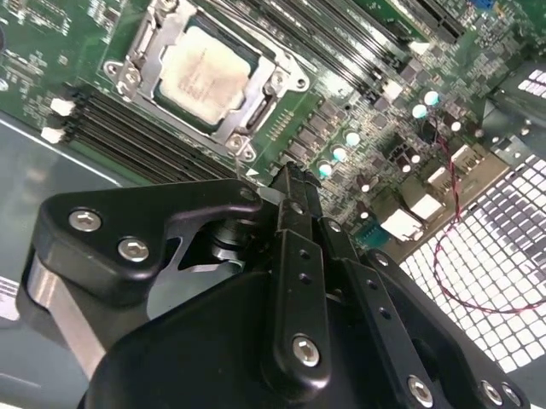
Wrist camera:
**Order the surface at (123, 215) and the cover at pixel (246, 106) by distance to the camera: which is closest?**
The surface at (123, 215).

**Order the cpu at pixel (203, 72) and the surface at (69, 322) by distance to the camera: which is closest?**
The surface at (69, 322).

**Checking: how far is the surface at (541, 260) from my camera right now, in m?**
0.149 m.

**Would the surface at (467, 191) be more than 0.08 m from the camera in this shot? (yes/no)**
Yes.

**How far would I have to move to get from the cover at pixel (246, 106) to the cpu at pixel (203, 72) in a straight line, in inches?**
1.2 in.

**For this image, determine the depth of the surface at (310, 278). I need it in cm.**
8.3 cm.

